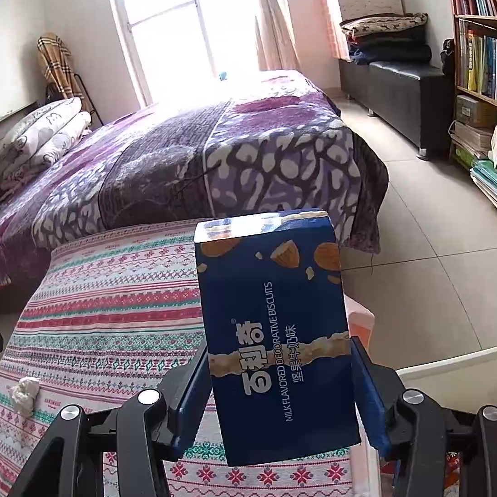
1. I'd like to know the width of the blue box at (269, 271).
Something like 5.2 centimetres.
